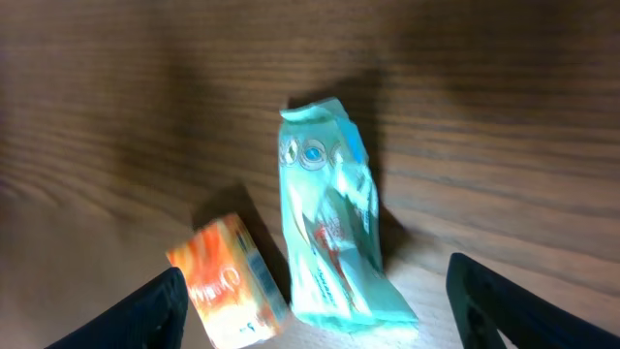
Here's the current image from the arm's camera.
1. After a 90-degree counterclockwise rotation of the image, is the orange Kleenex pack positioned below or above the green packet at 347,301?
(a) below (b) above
a
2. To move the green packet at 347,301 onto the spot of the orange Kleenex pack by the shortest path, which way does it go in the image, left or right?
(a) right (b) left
b
